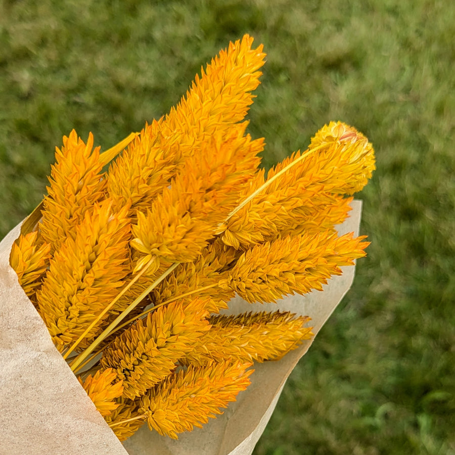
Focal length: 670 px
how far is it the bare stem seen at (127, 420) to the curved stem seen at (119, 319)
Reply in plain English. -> About 37 mm.
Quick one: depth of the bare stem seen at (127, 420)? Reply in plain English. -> I'd say 222 mm.
